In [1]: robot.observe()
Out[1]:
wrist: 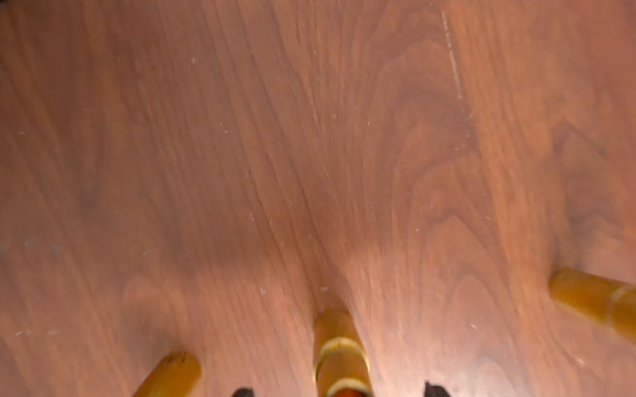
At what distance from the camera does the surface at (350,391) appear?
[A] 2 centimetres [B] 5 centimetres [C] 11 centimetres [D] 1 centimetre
[C] 11 centimetres
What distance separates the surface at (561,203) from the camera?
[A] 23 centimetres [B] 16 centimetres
[B] 16 centimetres
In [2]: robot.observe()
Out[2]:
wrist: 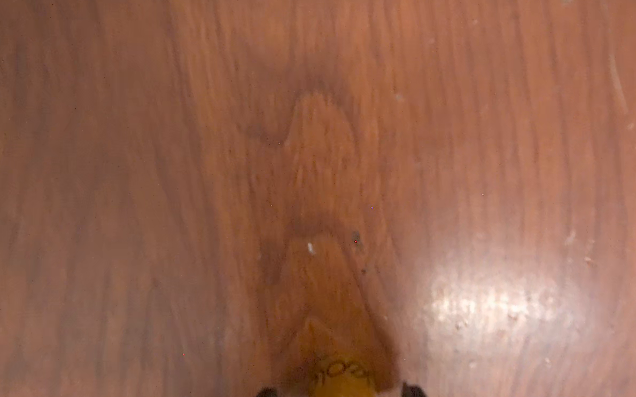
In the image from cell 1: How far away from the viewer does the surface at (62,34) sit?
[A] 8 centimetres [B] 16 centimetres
[B] 16 centimetres
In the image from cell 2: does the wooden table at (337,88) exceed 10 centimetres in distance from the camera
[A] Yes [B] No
[B] No
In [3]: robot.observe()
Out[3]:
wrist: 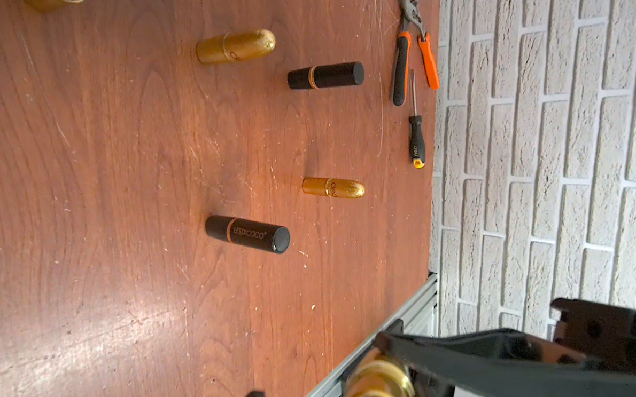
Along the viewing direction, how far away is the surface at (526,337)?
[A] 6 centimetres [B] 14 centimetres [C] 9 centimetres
[B] 14 centimetres
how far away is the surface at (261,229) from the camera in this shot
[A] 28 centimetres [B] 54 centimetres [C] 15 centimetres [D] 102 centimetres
[A] 28 centimetres
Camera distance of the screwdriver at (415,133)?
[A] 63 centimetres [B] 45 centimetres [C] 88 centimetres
[A] 63 centimetres
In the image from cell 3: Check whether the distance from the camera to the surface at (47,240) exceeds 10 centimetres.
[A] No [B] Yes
[B] Yes
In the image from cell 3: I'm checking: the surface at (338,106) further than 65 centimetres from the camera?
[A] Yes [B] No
[B] No
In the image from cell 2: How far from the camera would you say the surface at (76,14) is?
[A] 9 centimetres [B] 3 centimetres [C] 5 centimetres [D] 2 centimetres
[A] 9 centimetres
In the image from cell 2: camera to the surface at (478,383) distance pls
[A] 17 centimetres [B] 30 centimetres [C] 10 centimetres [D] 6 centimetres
[C] 10 centimetres
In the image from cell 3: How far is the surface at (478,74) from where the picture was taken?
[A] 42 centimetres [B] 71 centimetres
[B] 71 centimetres
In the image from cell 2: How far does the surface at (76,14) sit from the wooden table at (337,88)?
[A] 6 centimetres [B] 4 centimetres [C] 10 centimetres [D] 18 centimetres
[A] 6 centimetres
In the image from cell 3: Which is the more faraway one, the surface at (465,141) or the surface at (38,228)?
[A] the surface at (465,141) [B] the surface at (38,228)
[A] the surface at (465,141)
